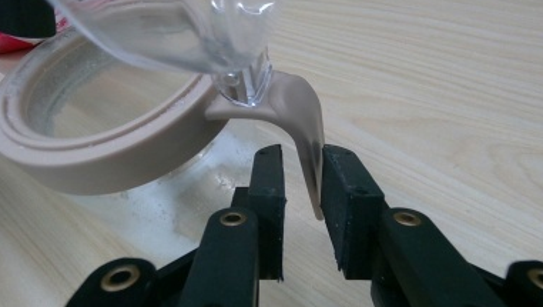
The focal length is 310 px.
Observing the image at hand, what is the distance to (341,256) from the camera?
0.08 metres

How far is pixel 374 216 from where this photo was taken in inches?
2.94

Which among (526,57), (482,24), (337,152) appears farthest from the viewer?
(482,24)

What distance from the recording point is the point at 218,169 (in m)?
0.18

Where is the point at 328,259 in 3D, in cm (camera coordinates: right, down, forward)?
(2.6, 4.9, 14.3)

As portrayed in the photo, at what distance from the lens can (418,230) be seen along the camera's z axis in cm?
6.6

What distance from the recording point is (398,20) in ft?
0.80

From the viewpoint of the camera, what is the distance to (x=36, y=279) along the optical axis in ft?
0.52

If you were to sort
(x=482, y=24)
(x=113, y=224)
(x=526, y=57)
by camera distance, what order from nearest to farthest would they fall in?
(x=113, y=224)
(x=526, y=57)
(x=482, y=24)

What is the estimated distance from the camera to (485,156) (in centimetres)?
16.1

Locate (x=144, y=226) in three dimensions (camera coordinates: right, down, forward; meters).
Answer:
(-0.068, 0.039, 0.168)

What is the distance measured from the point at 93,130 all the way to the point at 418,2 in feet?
0.91

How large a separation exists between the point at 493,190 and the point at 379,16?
16.7 cm

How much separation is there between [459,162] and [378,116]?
5.1 centimetres

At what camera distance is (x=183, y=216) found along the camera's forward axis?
168 mm

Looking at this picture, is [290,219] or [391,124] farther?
[391,124]

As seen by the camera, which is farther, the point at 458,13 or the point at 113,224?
the point at 458,13

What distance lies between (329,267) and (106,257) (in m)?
0.11

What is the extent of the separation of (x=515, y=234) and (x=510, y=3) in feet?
0.65

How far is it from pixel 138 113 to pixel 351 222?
0.631 ft

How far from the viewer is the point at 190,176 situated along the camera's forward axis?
18.3cm

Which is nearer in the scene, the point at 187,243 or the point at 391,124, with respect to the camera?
the point at 187,243

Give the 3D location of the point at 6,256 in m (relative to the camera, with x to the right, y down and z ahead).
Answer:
(-0.145, 0.056, 0.171)
